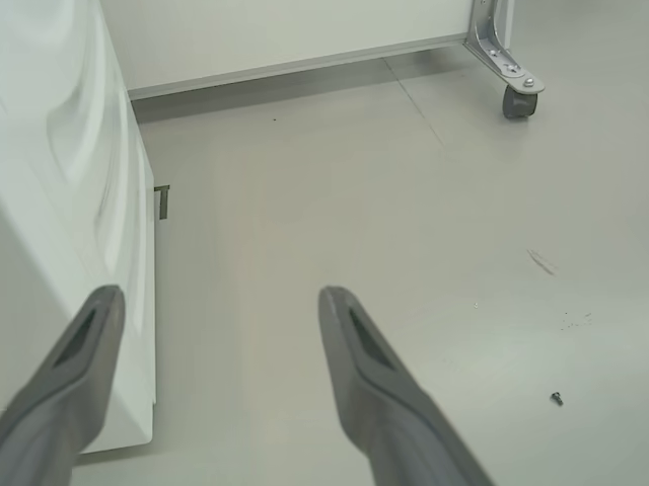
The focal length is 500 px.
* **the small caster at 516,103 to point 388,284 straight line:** 39.8 centimeters
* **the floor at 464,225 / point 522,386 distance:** 24.2 centimeters
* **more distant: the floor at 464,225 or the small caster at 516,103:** The small caster
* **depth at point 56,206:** 30.4 centimeters
